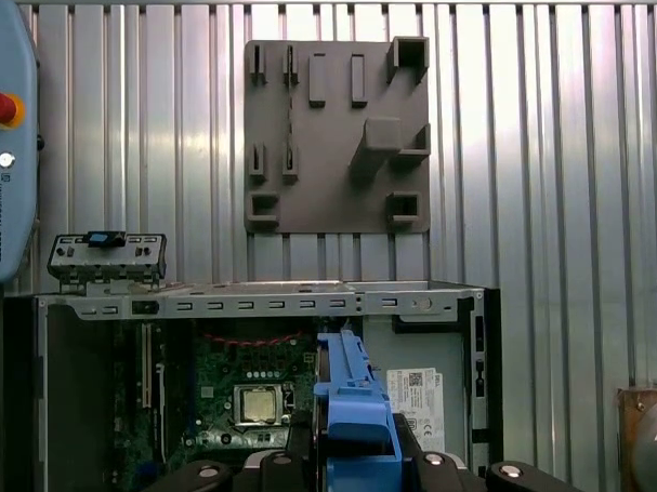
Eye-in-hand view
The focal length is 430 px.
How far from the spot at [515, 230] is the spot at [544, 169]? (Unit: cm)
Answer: ~8.1 centimetres
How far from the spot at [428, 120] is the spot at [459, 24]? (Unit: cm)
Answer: ~12.6 centimetres
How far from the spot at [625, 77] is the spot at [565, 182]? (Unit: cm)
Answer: ~14.7 centimetres
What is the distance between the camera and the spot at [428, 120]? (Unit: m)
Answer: 0.486 metres.
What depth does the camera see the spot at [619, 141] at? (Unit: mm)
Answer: I'd estimate 507 millimetres.
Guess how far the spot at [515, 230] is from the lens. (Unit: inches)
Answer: Looks like 19.5 inches.
